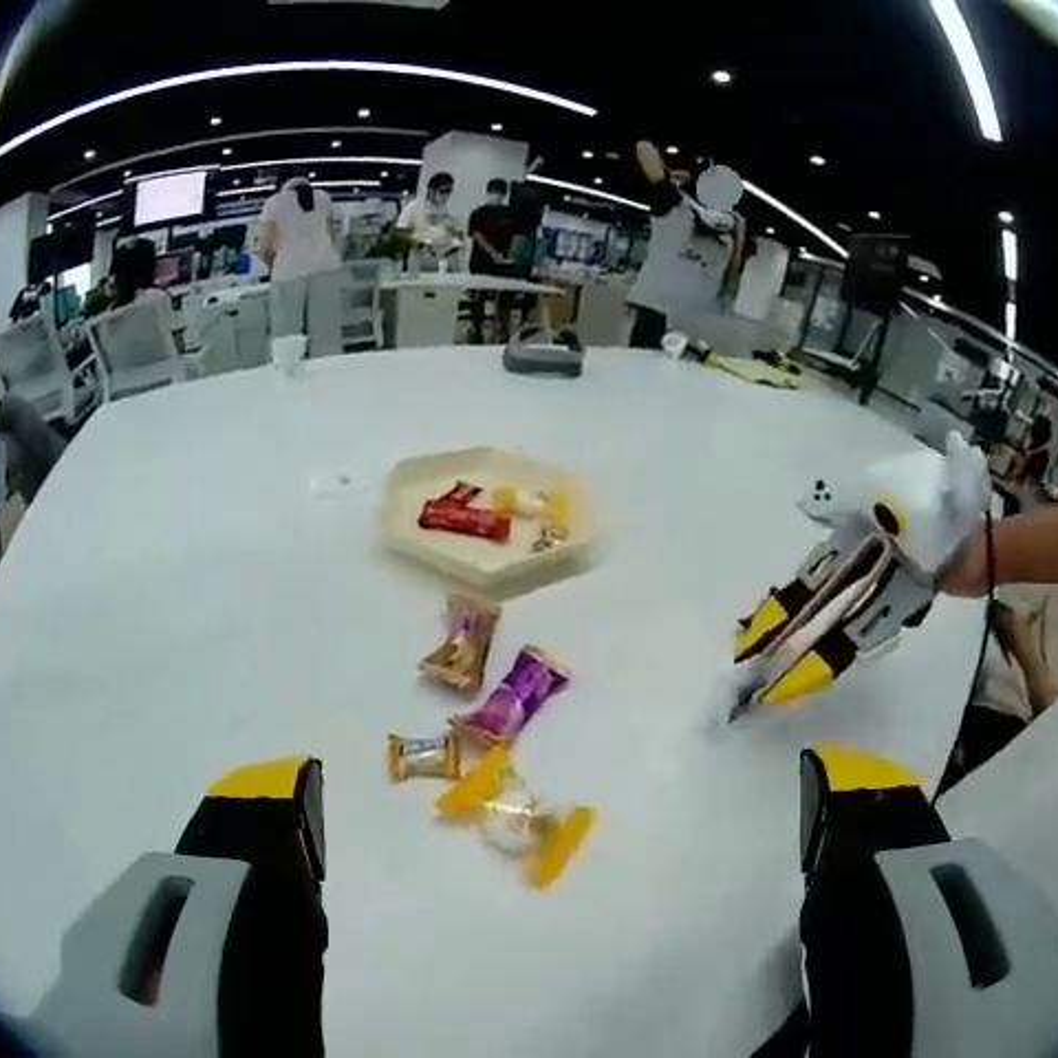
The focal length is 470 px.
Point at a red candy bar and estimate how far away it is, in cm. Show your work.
Pixel: (439, 516)
Endpoints: (422, 512), (509, 528)
Size in the image = √((509 - 422)² + (528 - 512)²) = 88 px
True size ≈ 8.1 cm
Distance from the camera = focal length · true size / size in the image = 470 · 8.1 / 88 = 43.3 cm
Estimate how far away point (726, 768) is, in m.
0.265
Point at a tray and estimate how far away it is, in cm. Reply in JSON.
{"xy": [503, 571], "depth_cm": 35.9}
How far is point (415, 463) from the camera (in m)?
0.469
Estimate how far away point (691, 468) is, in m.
0.639
